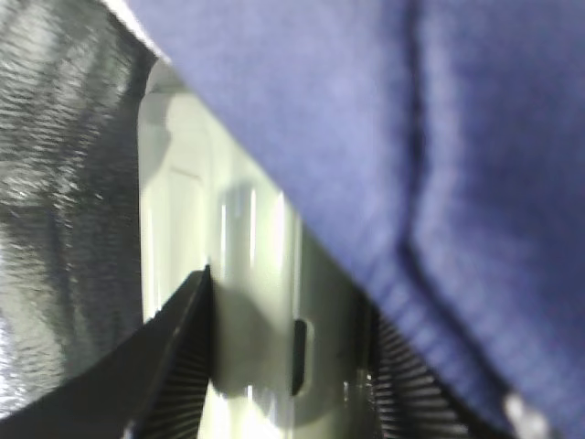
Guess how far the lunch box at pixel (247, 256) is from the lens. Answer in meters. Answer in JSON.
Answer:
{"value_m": 0.094}
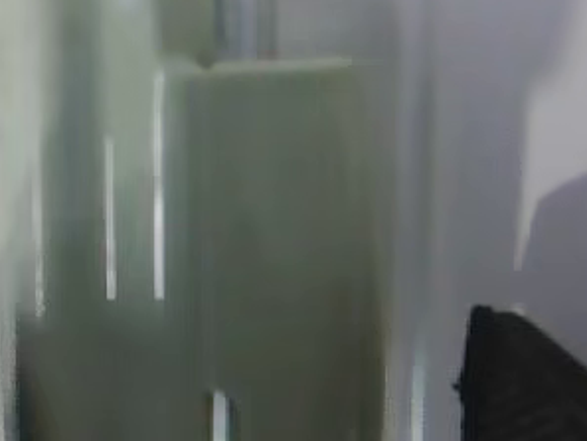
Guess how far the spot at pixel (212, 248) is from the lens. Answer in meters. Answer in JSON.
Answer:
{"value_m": 0.093}
